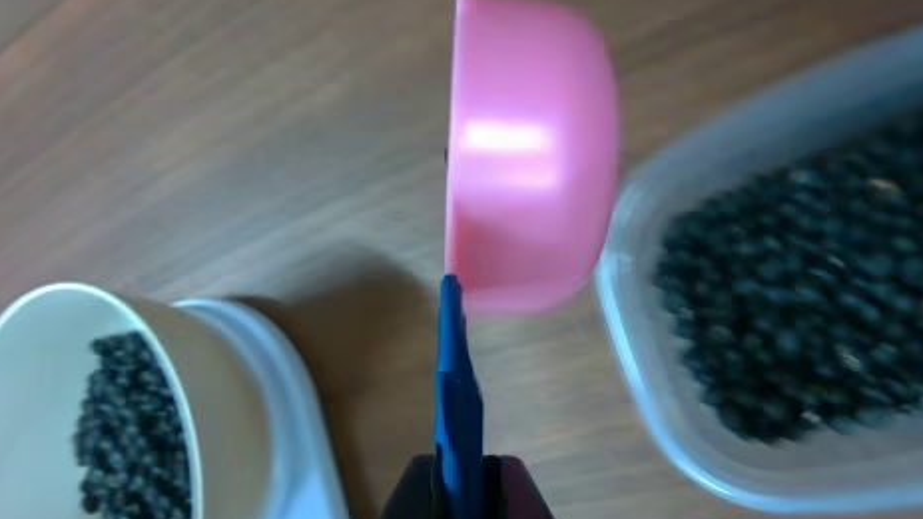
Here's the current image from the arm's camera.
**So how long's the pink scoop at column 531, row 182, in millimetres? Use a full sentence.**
A ruler laid along the pink scoop at column 531, row 182 would read about 62 millimetres.

